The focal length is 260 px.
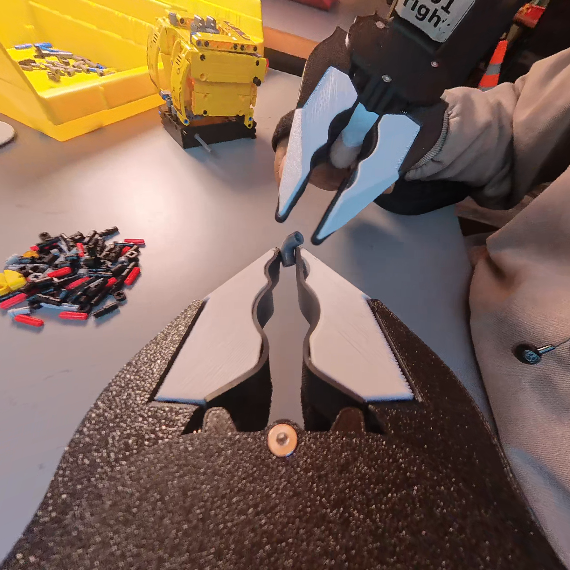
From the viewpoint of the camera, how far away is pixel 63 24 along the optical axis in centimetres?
39.1

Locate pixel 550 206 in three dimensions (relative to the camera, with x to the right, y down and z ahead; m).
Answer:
(0.213, -0.064, 0.200)

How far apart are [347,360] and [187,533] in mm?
50

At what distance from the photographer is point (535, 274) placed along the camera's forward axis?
0.19 meters

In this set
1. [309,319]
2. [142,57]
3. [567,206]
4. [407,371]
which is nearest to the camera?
[407,371]

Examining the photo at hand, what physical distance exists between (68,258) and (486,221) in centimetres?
50.7

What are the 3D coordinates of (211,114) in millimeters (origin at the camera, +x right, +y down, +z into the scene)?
(-88, -205, 304)

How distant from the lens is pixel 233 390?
0.07 meters

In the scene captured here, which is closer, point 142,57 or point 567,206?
point 567,206

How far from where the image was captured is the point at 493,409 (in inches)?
7.34

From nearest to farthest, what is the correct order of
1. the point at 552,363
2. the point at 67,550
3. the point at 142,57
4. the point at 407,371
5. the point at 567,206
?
the point at 67,550 < the point at 407,371 < the point at 552,363 < the point at 567,206 < the point at 142,57

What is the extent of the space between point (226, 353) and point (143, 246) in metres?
0.19

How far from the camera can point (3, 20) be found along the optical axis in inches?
14.83

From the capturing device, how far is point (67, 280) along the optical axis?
0.19 meters

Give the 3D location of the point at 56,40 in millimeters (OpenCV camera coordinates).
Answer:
(-374, -401, 416)

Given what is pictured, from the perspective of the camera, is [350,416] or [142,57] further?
[142,57]

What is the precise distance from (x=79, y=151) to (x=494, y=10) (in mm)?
1177

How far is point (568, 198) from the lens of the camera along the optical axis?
0.19m

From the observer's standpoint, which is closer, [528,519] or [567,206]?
[528,519]

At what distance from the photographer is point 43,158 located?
0.890 feet

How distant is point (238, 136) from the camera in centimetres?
35.3

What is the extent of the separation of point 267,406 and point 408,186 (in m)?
0.31

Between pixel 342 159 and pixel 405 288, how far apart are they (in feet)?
0.44
